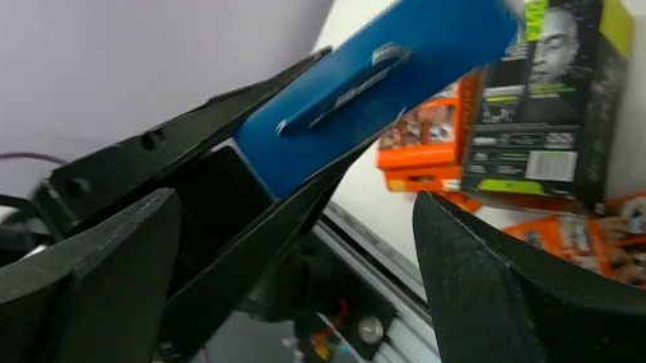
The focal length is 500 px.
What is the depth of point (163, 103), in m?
0.73
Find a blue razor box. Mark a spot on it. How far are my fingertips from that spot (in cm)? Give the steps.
Where the fingertips would meet: at (287, 194), depth ≈ 14.9 cm
Blue razor box: at (456, 23), depth ≈ 15.7 cm
Forward = object depth - fingertip depth = 15.7 - 14.9 = 0.8 cm
Right of the fingertips ≈ 5.3 cm
Down from the fingertips ≈ -5.2 cm
Straight-line distance = √(forward² + right² + down²) = √(0.8² + 5.3² + (-5.2)²) = 7.5 cm
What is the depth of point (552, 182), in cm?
36.6
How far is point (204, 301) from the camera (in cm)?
18.1
